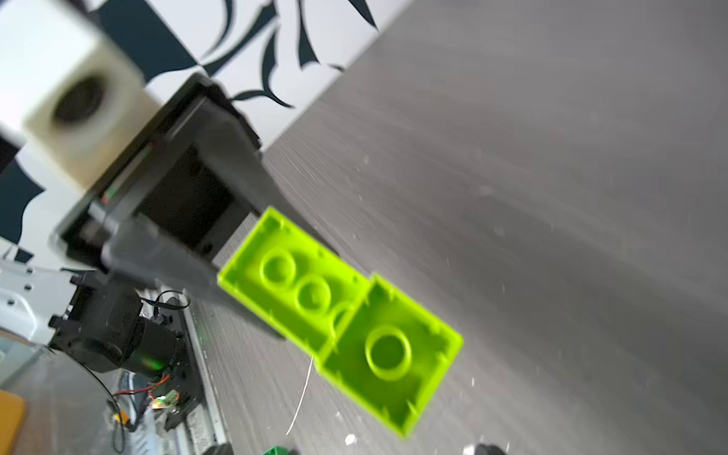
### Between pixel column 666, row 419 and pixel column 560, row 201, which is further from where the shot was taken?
pixel column 560, row 201

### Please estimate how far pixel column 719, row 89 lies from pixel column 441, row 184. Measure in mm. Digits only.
261

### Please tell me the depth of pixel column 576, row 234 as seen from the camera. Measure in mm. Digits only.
322

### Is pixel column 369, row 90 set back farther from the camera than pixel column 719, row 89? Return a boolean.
true

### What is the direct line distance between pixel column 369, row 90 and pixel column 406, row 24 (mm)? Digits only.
179

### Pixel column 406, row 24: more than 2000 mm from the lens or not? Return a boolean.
false

